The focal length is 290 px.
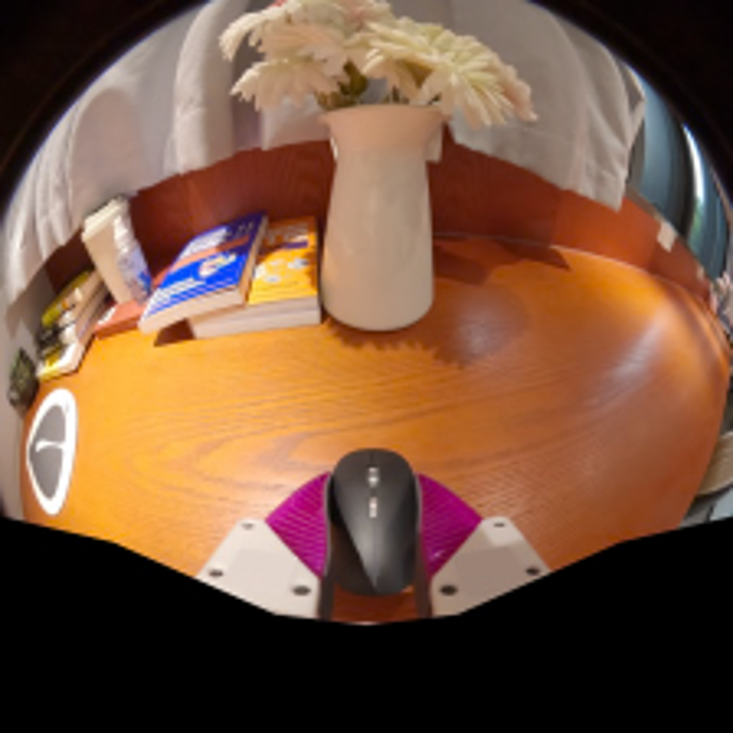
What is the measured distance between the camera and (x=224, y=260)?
29.1 centimetres

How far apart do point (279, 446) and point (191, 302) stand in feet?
0.575

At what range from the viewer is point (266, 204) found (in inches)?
14.77

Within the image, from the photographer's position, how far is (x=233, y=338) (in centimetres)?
29.0

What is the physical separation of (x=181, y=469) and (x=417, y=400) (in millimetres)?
215

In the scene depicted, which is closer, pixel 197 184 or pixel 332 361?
pixel 332 361

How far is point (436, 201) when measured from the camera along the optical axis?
0.407 m

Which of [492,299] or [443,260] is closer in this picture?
[492,299]

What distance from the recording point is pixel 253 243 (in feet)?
1.019

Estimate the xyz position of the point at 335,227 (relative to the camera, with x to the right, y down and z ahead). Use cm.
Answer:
(-2.9, -12.8, 24.3)

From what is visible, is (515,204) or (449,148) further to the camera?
(515,204)

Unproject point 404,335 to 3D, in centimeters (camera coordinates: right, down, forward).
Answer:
(3.8, -3.1, 29.3)

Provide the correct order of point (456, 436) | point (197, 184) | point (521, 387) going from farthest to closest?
point (197, 184), point (521, 387), point (456, 436)

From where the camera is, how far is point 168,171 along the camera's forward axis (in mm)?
254

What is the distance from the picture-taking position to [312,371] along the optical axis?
263mm

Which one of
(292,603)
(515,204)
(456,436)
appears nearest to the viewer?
(292,603)

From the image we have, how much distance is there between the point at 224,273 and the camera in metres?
0.270

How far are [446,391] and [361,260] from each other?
5.51 inches

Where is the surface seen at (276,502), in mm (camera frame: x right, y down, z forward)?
(-66, 100, 186)

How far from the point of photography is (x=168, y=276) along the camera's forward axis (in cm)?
29.8

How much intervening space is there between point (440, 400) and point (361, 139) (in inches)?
8.93

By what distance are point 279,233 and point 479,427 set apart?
0.353m

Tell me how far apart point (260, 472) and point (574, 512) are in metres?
0.264
